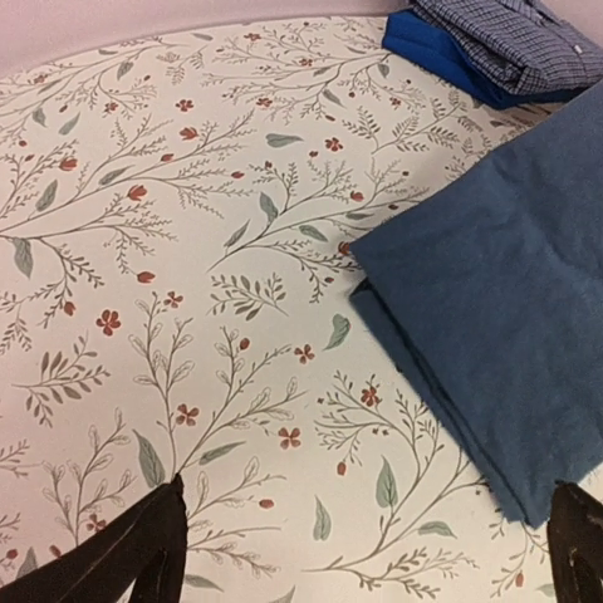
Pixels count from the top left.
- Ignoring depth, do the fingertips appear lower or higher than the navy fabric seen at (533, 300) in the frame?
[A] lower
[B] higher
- [A]
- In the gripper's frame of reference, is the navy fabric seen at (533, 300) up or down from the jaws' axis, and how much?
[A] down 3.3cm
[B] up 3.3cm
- [A]
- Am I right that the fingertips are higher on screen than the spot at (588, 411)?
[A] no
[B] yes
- [A]
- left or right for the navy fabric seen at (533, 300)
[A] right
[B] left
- [A]
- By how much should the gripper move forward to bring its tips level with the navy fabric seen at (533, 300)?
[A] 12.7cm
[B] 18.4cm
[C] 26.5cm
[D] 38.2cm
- [B]
